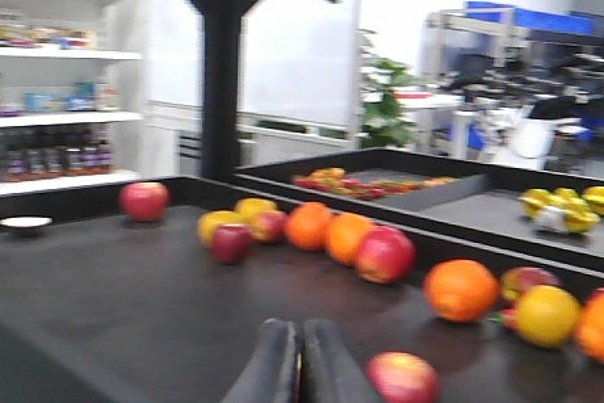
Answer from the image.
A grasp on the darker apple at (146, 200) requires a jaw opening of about four inches.
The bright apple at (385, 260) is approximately four inches in width.
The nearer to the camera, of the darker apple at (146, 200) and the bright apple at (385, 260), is the bright apple.
